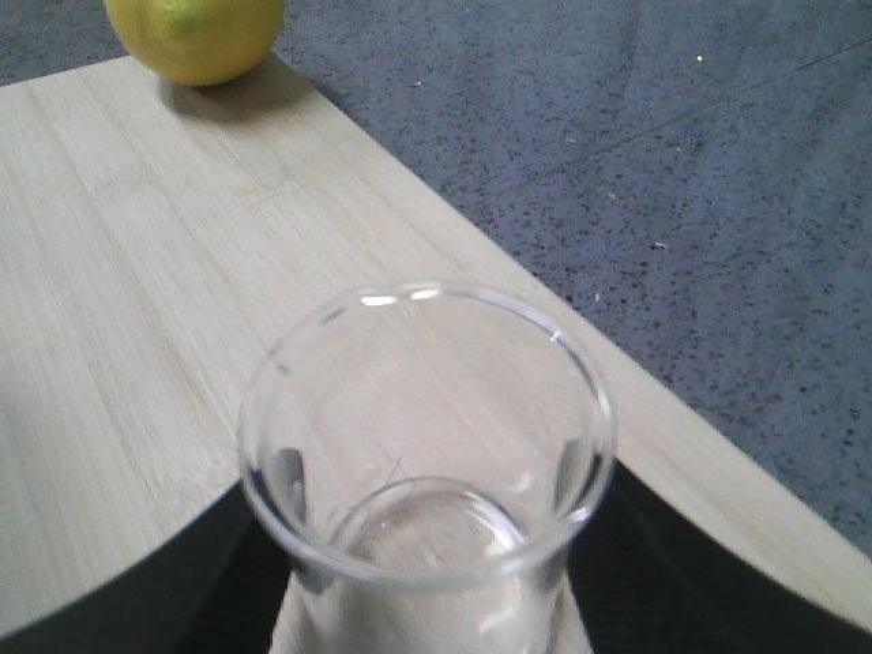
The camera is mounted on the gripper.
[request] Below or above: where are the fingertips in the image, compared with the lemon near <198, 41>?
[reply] below
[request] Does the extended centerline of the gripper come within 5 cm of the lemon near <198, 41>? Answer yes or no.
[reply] no
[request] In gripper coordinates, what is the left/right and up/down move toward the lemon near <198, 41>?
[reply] left: 8.3 cm; up: 7.7 cm
